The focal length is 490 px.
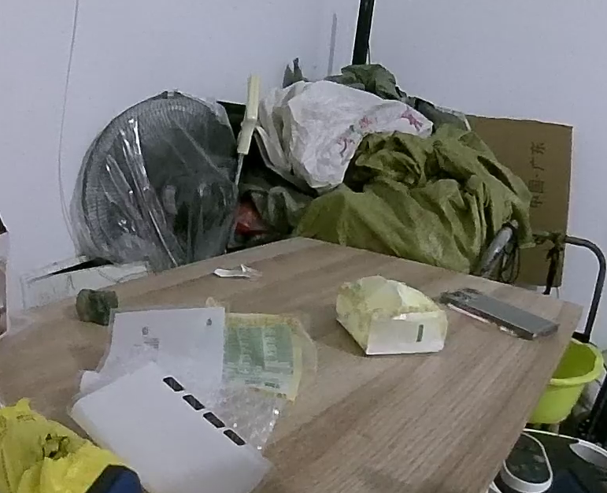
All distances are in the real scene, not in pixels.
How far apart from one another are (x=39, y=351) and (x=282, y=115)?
0.844 metres

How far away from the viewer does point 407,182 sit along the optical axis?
111.6cm

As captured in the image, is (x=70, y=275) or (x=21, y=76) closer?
(x=21, y=76)

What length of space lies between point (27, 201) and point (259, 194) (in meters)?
0.547

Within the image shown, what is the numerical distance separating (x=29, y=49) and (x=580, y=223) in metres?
2.071

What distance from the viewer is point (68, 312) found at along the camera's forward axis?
0.582 m

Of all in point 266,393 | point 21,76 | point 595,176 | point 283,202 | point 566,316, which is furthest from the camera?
point 595,176

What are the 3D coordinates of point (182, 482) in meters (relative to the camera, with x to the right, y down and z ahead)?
(-0.072, 0.131, 0.245)

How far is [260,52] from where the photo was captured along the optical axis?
148.5 centimetres

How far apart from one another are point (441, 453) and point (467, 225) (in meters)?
0.714

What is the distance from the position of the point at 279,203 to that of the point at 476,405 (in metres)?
0.802

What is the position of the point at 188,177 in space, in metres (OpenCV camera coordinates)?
(-0.226, -0.140, 0.934)

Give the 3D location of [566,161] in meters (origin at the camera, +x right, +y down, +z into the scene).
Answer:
(1.107, -0.402, 1.839)

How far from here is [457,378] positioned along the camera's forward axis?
0.453 meters

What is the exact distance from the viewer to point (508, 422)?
0.375 metres

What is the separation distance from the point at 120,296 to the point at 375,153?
72.8cm

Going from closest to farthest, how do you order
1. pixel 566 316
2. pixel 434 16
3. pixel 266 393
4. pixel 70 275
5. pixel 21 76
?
1. pixel 266 393
2. pixel 566 316
3. pixel 21 76
4. pixel 70 275
5. pixel 434 16

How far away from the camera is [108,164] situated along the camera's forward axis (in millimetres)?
902

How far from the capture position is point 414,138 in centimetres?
117.4

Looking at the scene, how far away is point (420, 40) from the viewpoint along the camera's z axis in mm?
2097

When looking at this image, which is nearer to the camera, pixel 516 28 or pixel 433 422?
pixel 433 422

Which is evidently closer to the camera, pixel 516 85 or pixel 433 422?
pixel 433 422

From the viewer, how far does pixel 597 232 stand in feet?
6.077
